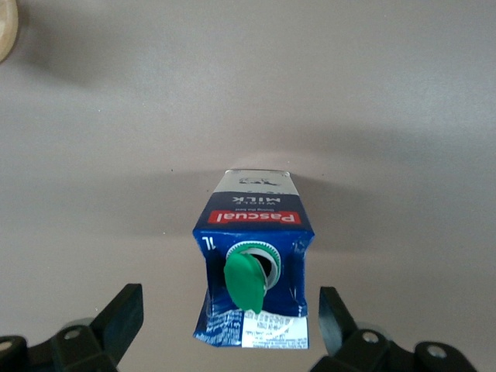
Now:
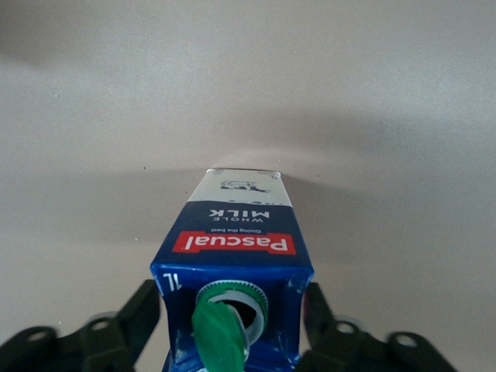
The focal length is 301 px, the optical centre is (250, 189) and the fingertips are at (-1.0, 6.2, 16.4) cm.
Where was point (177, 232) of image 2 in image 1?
[209, 211]
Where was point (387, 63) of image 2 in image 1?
[379, 76]
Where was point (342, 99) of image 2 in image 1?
[341, 108]
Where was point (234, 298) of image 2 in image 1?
[255, 253]
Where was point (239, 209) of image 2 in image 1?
[256, 196]
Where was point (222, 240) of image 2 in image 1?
[244, 216]
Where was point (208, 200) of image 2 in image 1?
[230, 191]
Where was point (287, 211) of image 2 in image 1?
[294, 197]
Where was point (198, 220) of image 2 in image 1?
[224, 203]
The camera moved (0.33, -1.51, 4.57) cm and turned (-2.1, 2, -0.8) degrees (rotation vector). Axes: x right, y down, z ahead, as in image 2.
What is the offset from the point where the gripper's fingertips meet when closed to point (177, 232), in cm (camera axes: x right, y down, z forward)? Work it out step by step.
Match in image 1: (209, 211)
Lens distortion: small
With the camera's turn undone = (209, 211) rotated by (2.1, -2, 0.8) degrees = (198, 199)
Parallax in y = 199 - 232 = -33 px
Pixels from centre = 199 - 189 = 10 px
Depth = (focal length * move down - pixels from centre * move ahead) / parallax = (301 * (-1.51) - 10 * 4.57) / (-33) = (-454.51 - 45.7) / (-33) = -500.21 / (-33) = 15.2 cm
Right of the camera = (x - centre x) * depth / focal length = (177 - 250) * 15.2 / 301 = -3.7 cm
Down from the camera = (y - centre y) * depth / focal length = (232 - 189) * 15.2 / 301 = 2.2 cm
From the fingertips = (right, down, depth) - fingertips = (-3.7, 2.2, 15.2) - (-1.0, 6.2, 16.4) = (-2.7, -4.0, -1.2) cm
Between the fingers? no
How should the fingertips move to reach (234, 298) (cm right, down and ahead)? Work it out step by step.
Match in image 1: (255, 253)
Lens distortion: small
With the camera's turn undone = (255, 253) rotated by (2.1, -2, 0.8) degrees = (244, 242)
Parallax in y = 242 - 298 = -56 px
Pixels from centre = 242 - 189 = 53 px
Depth = (focal length * move down - pixels from centre * move ahead) / parallax = (301 * (-1.51) - 53 * 4.57) / (-56) = (-454.51 - 242.21) / (-56) = -696.72 / (-56) = 12.4 cm
Right of the camera = (x - centre x) * depth / focal length = (234 - 250) * 12.4 / 301 = -0.7 cm
Down from the camera = (y - centre y) * depth / focal length = (298 - 189) * 12.4 / 301 = 4.5 cm
From the fingertips = (right, down, depth) - fingertips = (-0.7, 4.5, 12.4) - (-1.0, 6.2, 16.4) = (0.3, -1.7, -4.0) cm
Between the fingers? no
